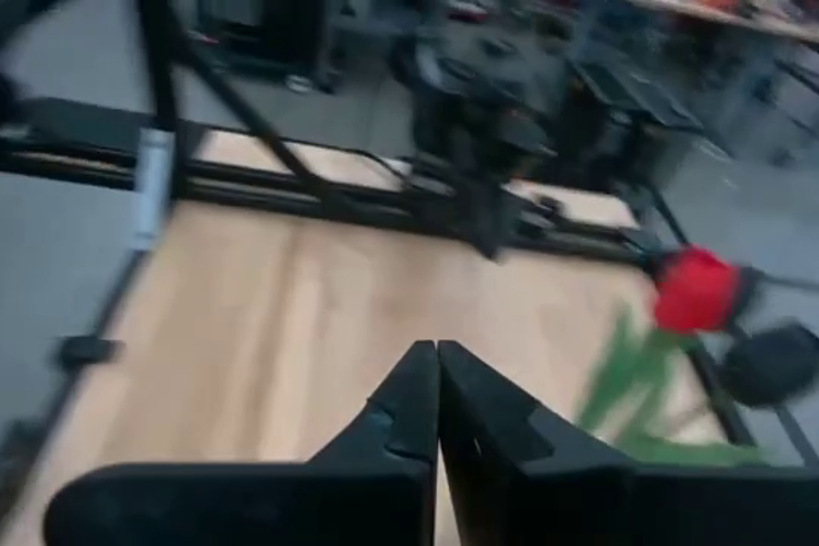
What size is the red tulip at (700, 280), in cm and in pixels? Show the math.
Real size ~ 4.3 cm
Opposite edges: (688, 332), (707, 251)
Size in the image = sqrt((707 - 688)**2 + (332 - 251)**2) = 83 px
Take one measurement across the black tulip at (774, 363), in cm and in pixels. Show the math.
Real size ~ 3.3 cm
Opposite edges: (764, 330), (786, 401)
Size in the image = sqrt((786 - 764)**2 + (401 - 330)**2) = 74 px
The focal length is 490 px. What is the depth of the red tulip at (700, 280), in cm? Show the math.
Depth = focal length * real size / size in the image = 490 * 4.3 / 83 = 25.4 cm
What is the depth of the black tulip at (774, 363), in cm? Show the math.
Depth = focal length * real size / size in the image = 490 * 3.3 / 74 = 21.9 cm
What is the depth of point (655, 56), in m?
3.88
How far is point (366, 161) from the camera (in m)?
0.83
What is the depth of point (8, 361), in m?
1.35
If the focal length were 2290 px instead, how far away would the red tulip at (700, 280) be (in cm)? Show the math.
Depth = focal length * real size / size in the image = 2290 * 4.3 / 83 = 118.6 cm
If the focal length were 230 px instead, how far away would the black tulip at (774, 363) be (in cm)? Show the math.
Depth = focal length * real size / size in the image = 230 * 3.3 / 74 = 10.3 cm
